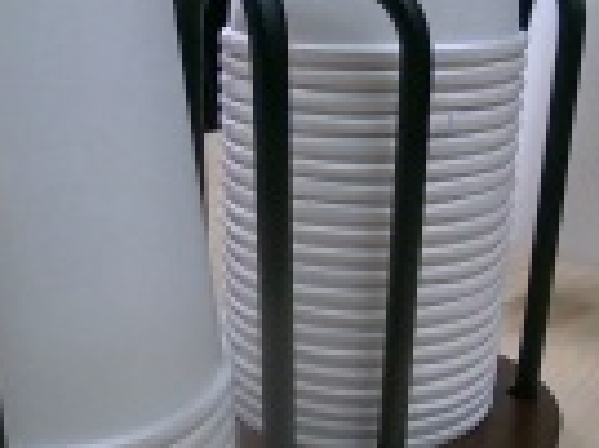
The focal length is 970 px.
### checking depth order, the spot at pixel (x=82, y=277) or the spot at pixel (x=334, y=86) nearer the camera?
spot at pixel (x=82, y=277)

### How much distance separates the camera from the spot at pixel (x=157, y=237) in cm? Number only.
16.2

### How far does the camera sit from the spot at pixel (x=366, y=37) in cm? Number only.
21.3

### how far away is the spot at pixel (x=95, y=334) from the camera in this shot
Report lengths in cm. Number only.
15.5

